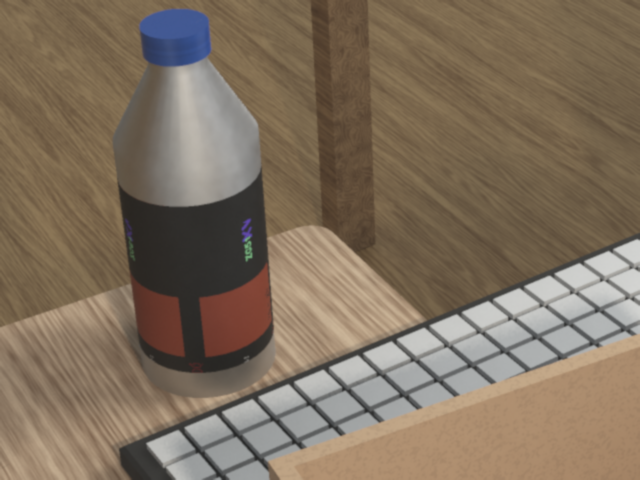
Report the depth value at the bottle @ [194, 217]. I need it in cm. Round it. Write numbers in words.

Seventy-one centimetres

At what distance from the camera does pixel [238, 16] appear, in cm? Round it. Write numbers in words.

Two hundred ninety-seven centimetres

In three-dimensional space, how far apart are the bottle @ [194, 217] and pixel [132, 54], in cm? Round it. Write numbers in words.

Two hundred nineteen centimetres

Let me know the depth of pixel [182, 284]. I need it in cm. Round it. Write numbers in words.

Seventy-three centimetres

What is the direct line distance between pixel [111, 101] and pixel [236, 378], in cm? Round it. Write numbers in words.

One hundred ninety-nine centimetres

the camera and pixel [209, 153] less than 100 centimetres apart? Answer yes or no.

Yes

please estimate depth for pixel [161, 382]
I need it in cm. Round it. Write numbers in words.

Seventy-seven centimetres

